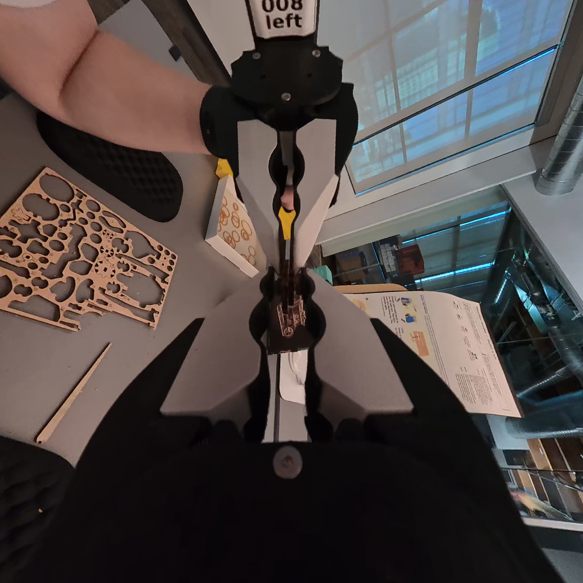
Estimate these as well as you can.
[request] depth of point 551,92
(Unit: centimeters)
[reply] 242.4
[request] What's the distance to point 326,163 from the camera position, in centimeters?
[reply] 14.4
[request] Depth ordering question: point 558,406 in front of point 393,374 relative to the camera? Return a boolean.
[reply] False
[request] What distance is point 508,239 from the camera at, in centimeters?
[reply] 403.4
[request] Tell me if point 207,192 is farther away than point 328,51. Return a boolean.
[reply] True
